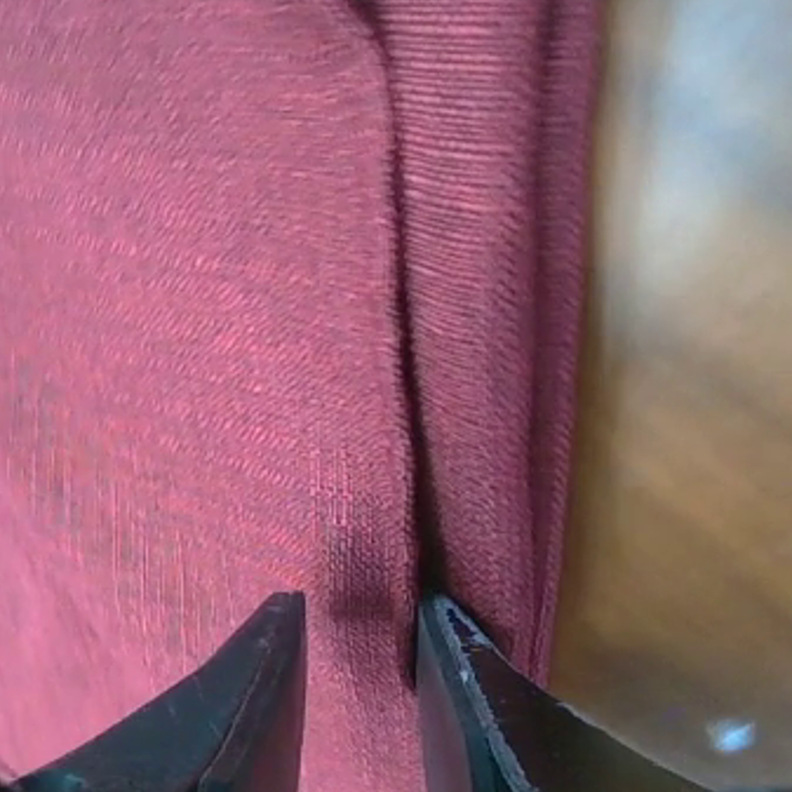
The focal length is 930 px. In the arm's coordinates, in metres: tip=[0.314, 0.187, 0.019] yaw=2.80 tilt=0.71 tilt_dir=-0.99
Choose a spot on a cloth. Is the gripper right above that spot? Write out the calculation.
Cloth: at (151, 245)
Where the gripper would land: (376, 597)
Offset right in the image ≈ -0.050 m
Offset up in the image ≈ 0.051 m
Image right, in the arm's axes = (cos(yaw), sin(yaw)) = (cos(2.80), sin(2.80)) = (-0.942, 0.335)
Image up, in the arm's axes = (-sin(yaw), cos(yaw)) = (-0.335, -0.942)
Move = offset right · image right + offset up · image up = -0.050 · (-0.942, 0.335) + 0.051 · (-0.335, -0.942) = (0.030, -0.065) m
New position = tip + move = (0.314, 0.187) + (0.030, -0.065) = (0.344, 0.122) m
Distance to move = √(0.030² + (-0.065)²) = 0.072 m
Lined up (within 0.02 m)? 0.072 ≥ 0.02, so no
